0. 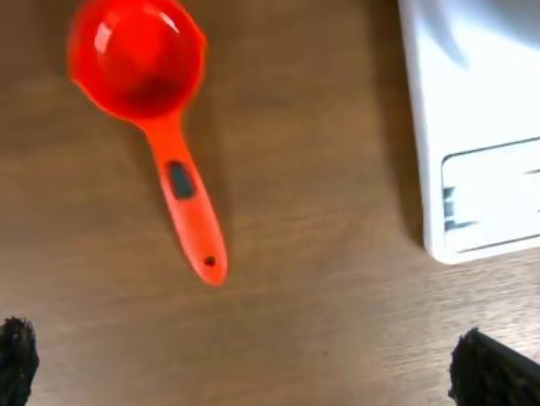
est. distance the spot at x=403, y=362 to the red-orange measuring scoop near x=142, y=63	0.23 m
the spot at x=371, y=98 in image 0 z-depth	0.24 m
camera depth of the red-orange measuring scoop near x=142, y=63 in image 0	0.22 m
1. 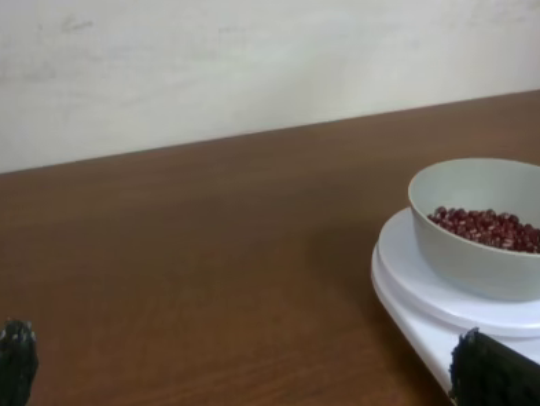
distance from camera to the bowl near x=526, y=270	0.26 m
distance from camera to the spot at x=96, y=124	0.58 m
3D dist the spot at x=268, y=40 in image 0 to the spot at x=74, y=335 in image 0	0.19 m
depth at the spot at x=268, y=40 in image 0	0.23 m
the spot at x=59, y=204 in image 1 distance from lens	0.50 m
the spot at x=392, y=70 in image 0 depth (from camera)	0.24 m
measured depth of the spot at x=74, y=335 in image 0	0.25 m
